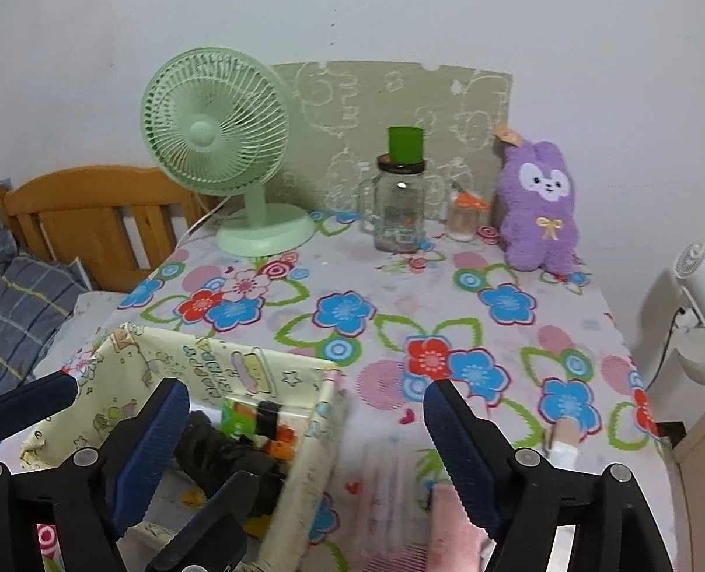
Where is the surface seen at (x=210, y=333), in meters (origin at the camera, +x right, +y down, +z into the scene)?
(-0.168, 0.057, 0.403)

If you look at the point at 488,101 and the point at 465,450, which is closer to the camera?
the point at 465,450

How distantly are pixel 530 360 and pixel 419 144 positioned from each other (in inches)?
12.21

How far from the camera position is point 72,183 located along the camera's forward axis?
0.689 meters

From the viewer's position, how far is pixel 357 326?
41.5 centimetres

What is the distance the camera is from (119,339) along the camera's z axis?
10.10 inches

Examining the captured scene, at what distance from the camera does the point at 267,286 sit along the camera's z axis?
0.480 meters

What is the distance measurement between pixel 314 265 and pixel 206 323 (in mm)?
181

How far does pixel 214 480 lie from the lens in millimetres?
197

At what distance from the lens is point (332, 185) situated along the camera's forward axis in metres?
0.653

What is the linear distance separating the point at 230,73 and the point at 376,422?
41.4 centimetres

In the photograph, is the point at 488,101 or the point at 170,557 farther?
the point at 488,101

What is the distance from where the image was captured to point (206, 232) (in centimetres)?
61.6

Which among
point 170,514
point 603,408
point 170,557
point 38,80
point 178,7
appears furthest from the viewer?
point 38,80

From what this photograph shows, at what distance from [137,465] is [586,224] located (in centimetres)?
75.3

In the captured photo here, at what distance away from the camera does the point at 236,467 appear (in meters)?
0.190

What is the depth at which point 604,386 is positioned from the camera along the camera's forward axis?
0.325m

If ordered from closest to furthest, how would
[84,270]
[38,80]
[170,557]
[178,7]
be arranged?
1. [170,557]
2. [178,7]
3. [38,80]
4. [84,270]

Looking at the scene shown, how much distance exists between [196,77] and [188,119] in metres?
0.057

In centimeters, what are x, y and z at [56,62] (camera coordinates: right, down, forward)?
(-70.3, -56.7, 52.4)

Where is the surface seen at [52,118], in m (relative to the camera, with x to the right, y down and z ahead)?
(-0.764, -0.452, 0.617)

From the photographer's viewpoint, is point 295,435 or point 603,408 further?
point 603,408

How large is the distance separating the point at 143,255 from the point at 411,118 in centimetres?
72.9
